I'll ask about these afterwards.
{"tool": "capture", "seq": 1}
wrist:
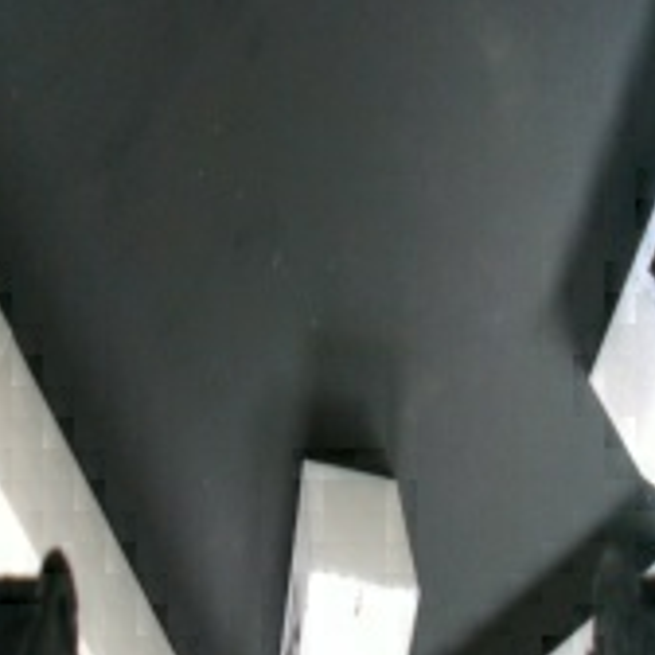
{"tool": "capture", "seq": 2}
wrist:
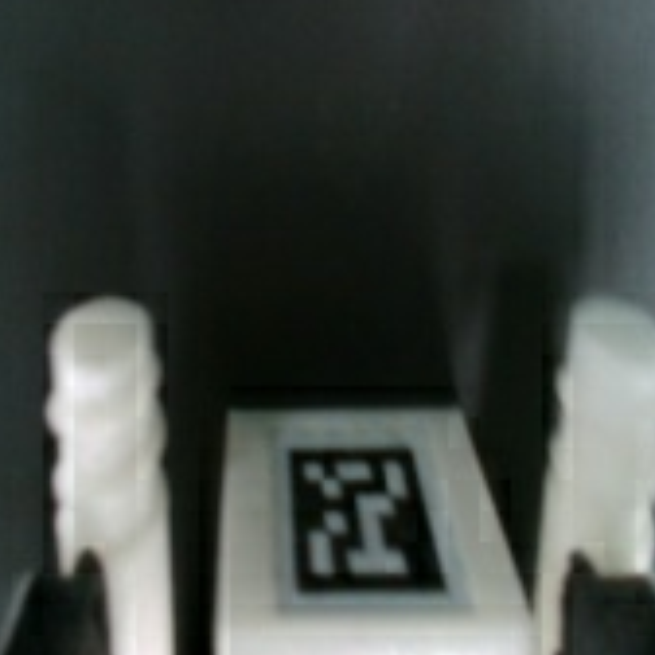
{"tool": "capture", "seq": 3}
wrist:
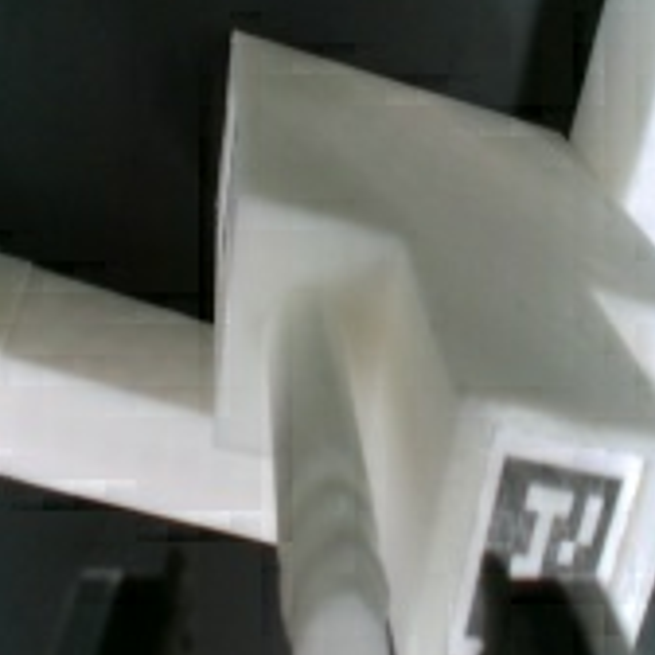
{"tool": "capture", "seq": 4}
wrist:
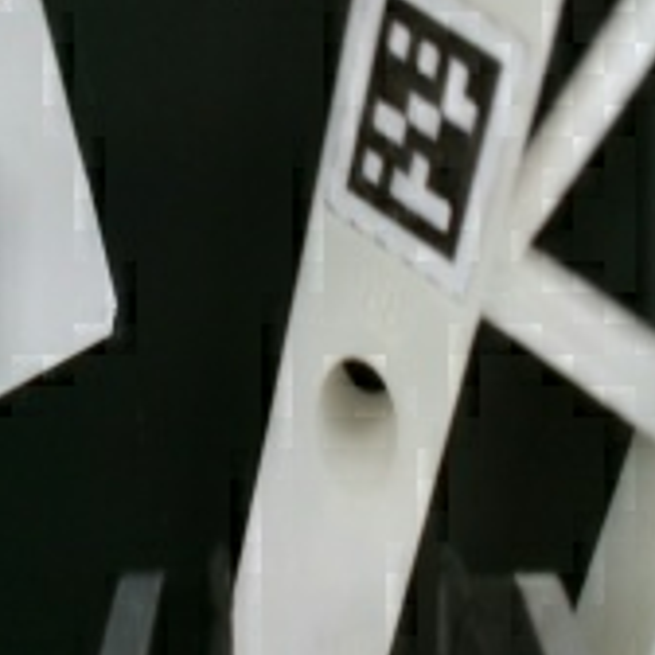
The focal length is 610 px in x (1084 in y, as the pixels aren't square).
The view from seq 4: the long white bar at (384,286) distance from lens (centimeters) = 11.0
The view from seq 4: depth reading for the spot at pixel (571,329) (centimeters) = 11.7
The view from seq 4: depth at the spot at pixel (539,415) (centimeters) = 14.0
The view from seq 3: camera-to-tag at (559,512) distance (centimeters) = 9.6
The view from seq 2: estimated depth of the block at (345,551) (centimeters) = 7.2
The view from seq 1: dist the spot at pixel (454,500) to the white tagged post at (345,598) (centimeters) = 5.0
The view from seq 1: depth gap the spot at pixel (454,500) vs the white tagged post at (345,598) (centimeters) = 3.3
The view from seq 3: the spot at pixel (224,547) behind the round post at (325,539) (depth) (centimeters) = 13.3
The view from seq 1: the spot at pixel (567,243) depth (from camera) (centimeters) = 18.4
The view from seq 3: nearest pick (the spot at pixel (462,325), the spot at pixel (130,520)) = spot at pixel (462,325)
